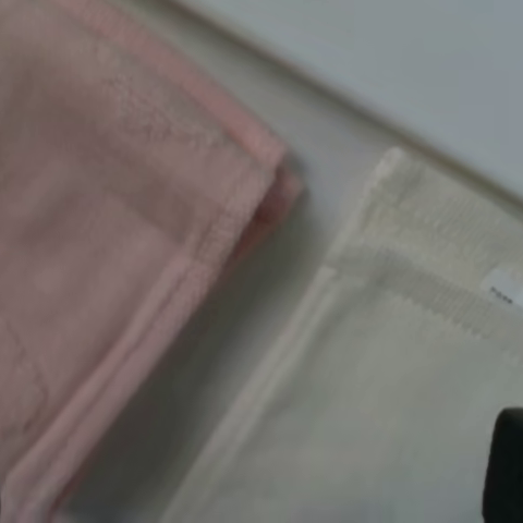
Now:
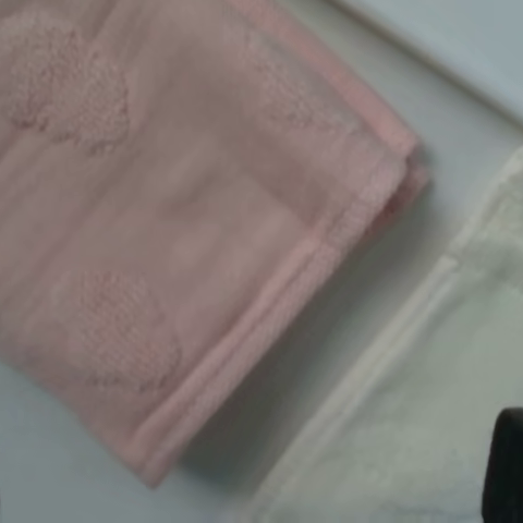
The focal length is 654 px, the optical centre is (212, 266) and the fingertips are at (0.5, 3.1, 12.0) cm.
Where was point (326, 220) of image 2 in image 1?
[195, 236]
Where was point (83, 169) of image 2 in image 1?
out of view
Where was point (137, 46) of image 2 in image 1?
out of view
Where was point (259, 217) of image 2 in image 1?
[125, 238]
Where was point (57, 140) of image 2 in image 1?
out of view
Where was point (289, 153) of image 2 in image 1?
[149, 167]
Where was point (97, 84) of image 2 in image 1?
out of view
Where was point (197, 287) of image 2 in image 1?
[64, 317]
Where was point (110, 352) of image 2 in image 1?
out of view
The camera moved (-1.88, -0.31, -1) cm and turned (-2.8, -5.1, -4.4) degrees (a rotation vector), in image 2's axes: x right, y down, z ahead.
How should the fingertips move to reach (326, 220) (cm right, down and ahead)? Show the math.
Same point in image 1: (195, 236)
Lens distortion: small
Corrected for the turn = (195, 236) rotated by (2.8, 5.1, 4.4) degrees = (257, 205)
Disparity in x = 257 - 326 = -69 px
Pixels from centre = 257 - 212 = 45 px
Depth = (focal length * move right - pixels from centre * move ahead) / disparity = (654 * (-1.88) - 45 * (-1)) / (-69) = (-1229.52 - (-45)) / (-69) = -1184.52 / (-69) = 17.2 cm
Right of the camera = (x - centre x) * depth / focal length = (326 - 212) * 17.2 / 654 = 3.0 cm
Down from the camera = (y - centre y) * depth / focal length = (220 - 266) * 17.2 / 654 = -1.2 cm
From the fingertips = (right, down, depth) - fingertips = (3.0, -1.2, 17.2) - (0.5, 3.1, 12.0) = (2.5, -4.3, 5.2) cm
Between the fingers? no
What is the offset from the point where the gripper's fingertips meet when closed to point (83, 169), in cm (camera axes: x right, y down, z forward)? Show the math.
Same point in image 1: out of view, so can't triangulate
Depth by eye: about 18.0 cm
Right of the camera = (x - centre x) * depth / focal length = (83 - 212) * 18.0 / 654 = -3.6 cm
Down from the camera = (y - centre y) * depth / focal length = (169 - 266) * 18.0 / 654 = -2.7 cm
From the fingertips = (right, down, depth) - fingertips = (-3.6, -2.7, 18.0) - (0.5, 3.1, 12.0) = (-4.1, -5.8, 6.0) cm
Between the fingers? no
